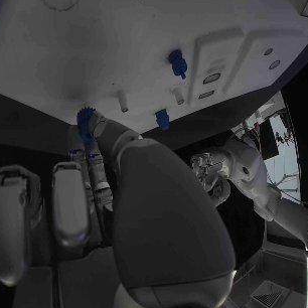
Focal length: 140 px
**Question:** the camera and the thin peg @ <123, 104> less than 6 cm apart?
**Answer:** No

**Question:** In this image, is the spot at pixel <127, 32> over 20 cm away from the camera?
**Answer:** No

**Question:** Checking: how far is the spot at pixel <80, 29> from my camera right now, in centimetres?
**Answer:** It's about 6.5 cm away.

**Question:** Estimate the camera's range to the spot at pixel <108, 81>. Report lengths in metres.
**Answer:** Estimated at 0.123 m.

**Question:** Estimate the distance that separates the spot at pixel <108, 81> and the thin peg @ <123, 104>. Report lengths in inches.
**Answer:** Best guess: 1.0 in.

